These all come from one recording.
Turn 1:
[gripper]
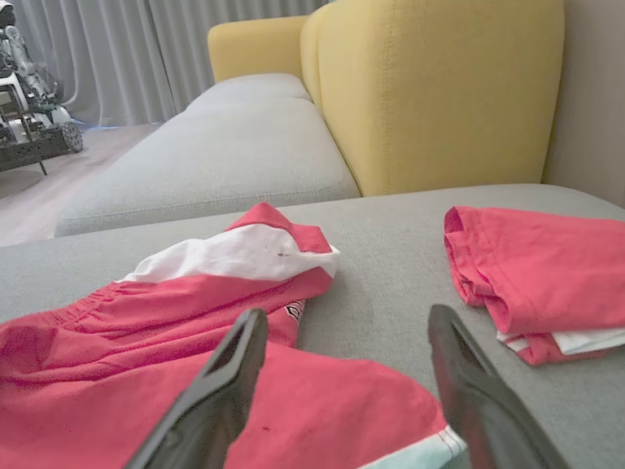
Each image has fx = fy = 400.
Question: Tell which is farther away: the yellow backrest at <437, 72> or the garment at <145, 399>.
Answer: yellow backrest

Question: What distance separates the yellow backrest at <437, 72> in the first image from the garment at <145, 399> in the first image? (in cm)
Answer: 59.2

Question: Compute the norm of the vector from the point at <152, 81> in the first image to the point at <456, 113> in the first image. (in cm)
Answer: 379.2

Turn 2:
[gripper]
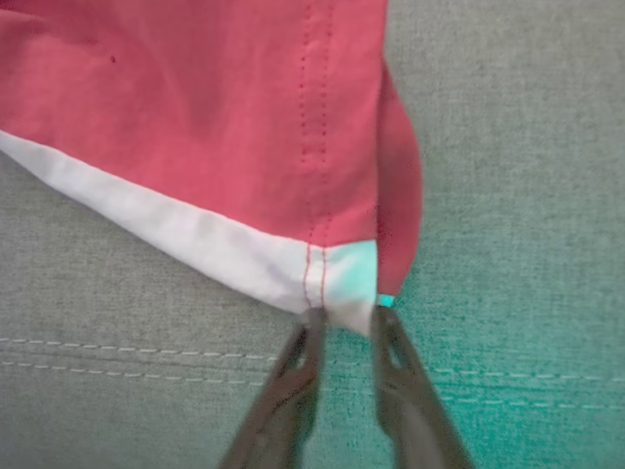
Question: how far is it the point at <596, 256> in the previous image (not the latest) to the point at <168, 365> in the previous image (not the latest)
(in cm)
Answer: 31.0

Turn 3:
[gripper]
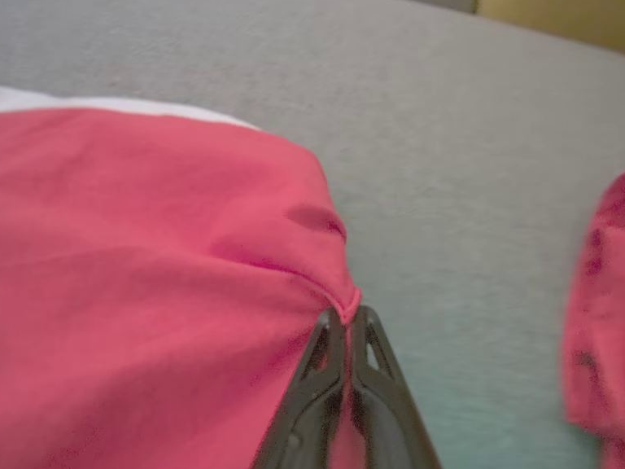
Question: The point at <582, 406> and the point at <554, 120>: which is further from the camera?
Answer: point at <554, 120>

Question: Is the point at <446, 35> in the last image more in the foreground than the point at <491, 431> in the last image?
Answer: nope

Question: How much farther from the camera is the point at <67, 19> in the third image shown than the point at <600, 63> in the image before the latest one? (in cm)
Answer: 13.6

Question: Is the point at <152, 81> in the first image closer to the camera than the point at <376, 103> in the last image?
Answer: nope

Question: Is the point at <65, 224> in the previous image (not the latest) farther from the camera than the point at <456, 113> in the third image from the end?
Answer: nope

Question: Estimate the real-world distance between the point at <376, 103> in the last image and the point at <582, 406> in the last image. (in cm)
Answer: 18.5

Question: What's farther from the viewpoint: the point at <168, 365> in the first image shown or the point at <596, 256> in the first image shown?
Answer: point at <596, 256> in the first image shown

